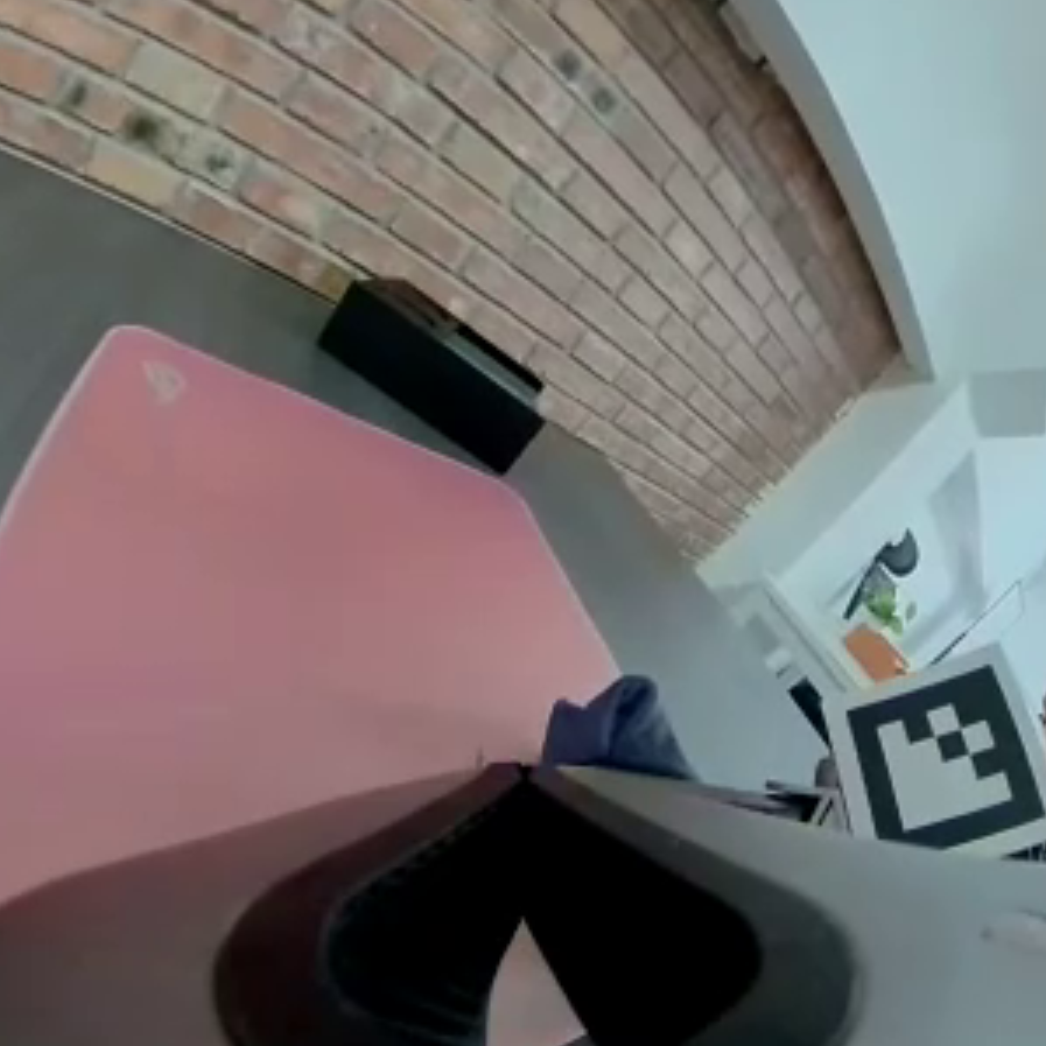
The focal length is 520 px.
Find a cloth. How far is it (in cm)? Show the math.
Location: (613, 722)
Opposite edges: (551, 716), (673, 729)
Size in the image = √((673 - 551)² + (729 - 716)²) = 123 px
Actual size ≈ 6.1 cm
Distance = focal length × actual size / size in the image = 520 × 6.1 / 123 = 25.8 cm
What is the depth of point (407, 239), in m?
0.65
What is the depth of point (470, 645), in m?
0.32
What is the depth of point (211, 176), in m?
0.50
